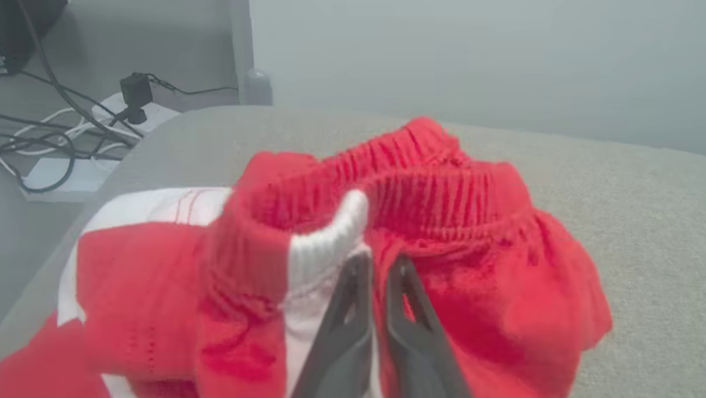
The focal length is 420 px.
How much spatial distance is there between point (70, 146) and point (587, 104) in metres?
0.951

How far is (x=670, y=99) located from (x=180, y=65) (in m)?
1.144

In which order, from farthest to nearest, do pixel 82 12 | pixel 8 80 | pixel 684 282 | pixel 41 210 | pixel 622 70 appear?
1. pixel 82 12
2. pixel 8 80
3. pixel 41 210
4. pixel 622 70
5. pixel 684 282

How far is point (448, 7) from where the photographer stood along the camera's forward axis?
558 mm

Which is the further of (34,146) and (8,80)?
(8,80)

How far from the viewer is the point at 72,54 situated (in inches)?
47.36

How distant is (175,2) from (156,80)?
50.6 centimetres

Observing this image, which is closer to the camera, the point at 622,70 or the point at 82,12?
the point at 622,70

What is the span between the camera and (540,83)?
61.6 cm

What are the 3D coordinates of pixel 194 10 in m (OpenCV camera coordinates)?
(-0.519, -0.618, 1.425)

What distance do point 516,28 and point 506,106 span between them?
122 mm

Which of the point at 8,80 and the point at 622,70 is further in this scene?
the point at 8,80

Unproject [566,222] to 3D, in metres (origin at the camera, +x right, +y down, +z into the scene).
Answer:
(0.148, 0.016, 0.285)

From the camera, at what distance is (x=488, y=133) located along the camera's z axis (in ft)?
1.261

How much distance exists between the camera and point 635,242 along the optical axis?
27.4 centimetres

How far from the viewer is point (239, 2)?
593 mm

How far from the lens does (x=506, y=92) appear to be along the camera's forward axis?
2.078 ft

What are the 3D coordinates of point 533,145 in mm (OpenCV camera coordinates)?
(161, -48, 370)

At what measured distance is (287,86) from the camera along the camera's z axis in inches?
26.33

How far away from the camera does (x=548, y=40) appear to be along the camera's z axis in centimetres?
57.2

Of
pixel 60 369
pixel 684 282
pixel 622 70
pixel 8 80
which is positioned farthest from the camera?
pixel 8 80

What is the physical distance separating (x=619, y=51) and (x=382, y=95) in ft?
1.138

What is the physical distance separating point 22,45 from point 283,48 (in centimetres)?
87.1
